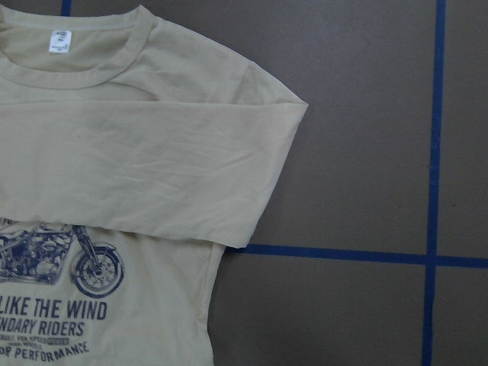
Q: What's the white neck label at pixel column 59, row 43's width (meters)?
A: 0.022 meters, roughly.
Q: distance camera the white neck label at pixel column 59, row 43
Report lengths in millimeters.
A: 374 millimeters, roughly.
